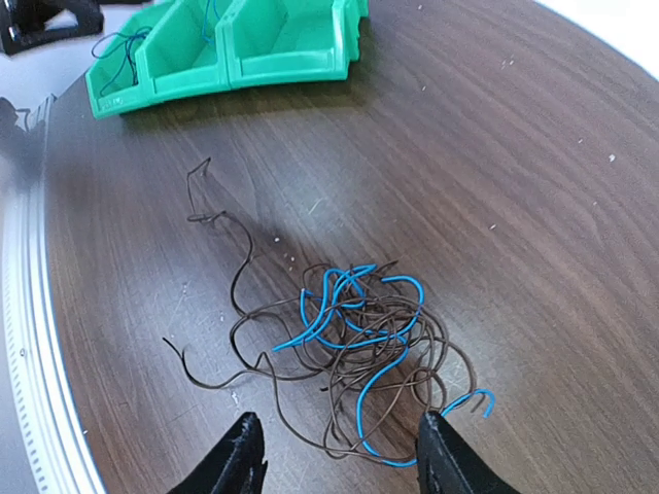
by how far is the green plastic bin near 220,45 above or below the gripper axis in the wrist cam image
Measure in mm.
149 up
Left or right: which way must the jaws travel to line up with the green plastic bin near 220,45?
left
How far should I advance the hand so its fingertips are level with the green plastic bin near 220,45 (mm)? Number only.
287
